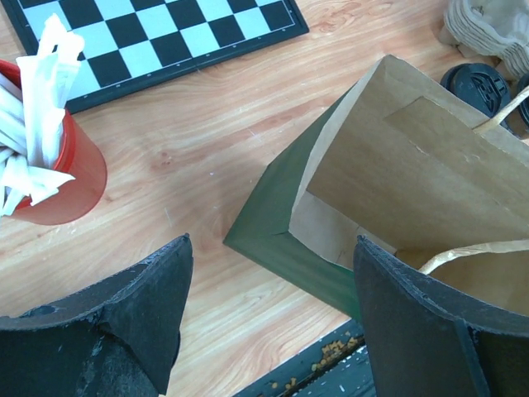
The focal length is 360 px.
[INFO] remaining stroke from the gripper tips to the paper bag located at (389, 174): 120 millimeters.
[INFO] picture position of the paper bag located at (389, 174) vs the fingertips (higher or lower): Higher.
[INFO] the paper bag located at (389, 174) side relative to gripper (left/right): Right.
